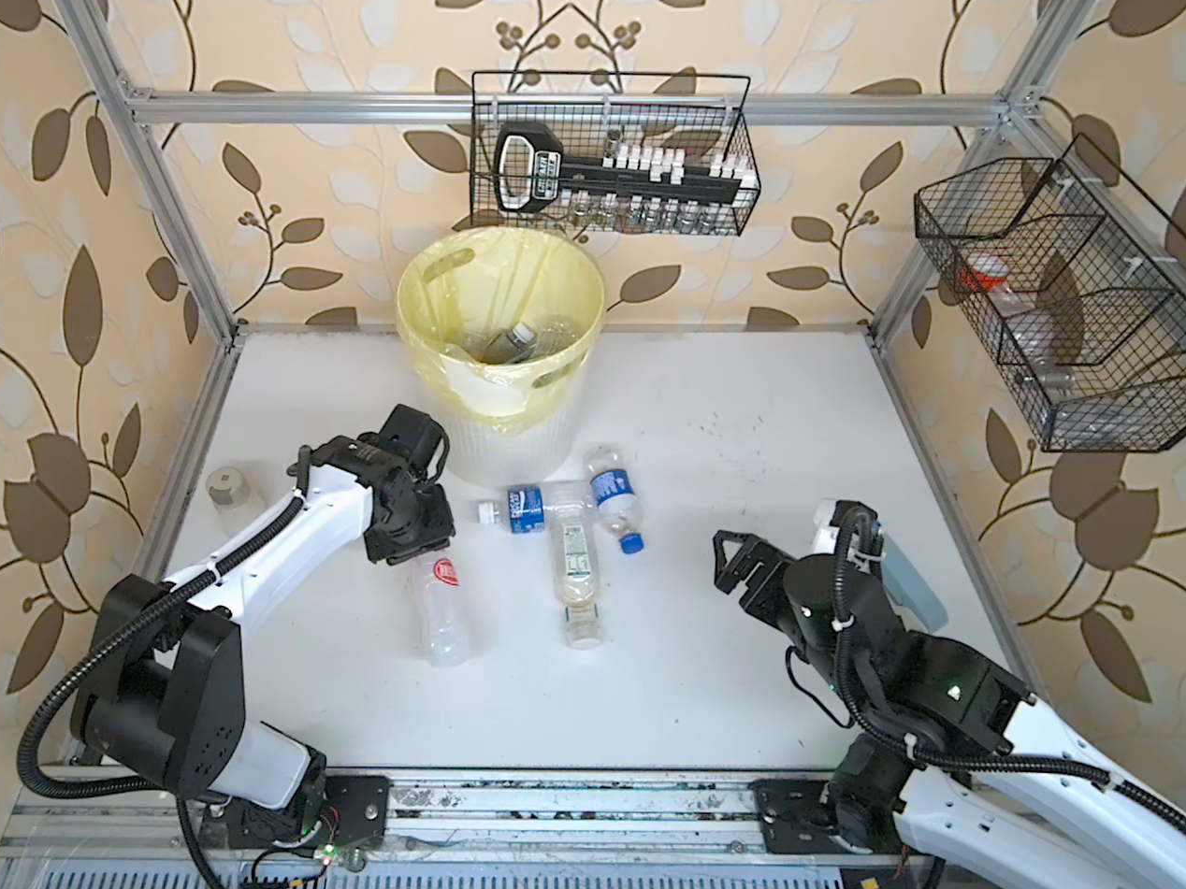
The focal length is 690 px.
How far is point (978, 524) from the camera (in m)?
1.014
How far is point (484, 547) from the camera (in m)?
0.952
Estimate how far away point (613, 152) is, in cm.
82.2
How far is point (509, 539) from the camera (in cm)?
95.2
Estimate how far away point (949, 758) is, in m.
0.496
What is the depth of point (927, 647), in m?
0.550
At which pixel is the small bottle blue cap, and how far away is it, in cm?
(614, 493), 95.5 cm
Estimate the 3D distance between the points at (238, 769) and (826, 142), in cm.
103.4
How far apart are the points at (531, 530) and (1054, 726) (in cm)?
58.0
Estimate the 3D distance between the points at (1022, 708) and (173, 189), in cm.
117.2
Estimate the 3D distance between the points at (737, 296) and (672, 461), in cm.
35.0
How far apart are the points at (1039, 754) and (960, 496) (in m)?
0.670
